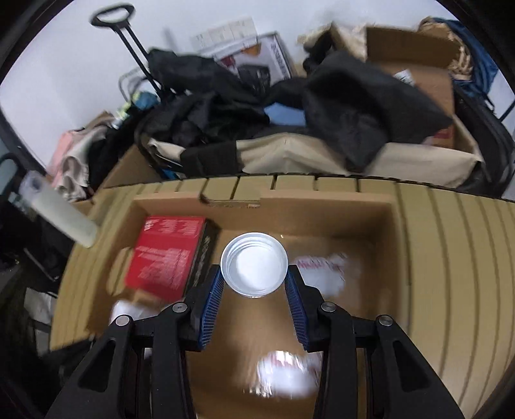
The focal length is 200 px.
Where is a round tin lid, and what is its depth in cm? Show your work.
Location: (254, 264)
Endpoints: (246, 297), (261, 232)
Size in pixels = √((261 − 246)² + (297 − 232)²) = 67 px
Physical size ≈ 4.0 cm
Distance from the camera = focal length × physical size / size in pixels = 200 × 4.0 / 67 = 11.9 cm
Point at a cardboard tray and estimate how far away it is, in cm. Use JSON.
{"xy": [390, 232], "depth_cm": 13.6}
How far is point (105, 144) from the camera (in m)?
0.48
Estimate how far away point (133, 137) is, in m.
0.53
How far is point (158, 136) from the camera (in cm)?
42.9
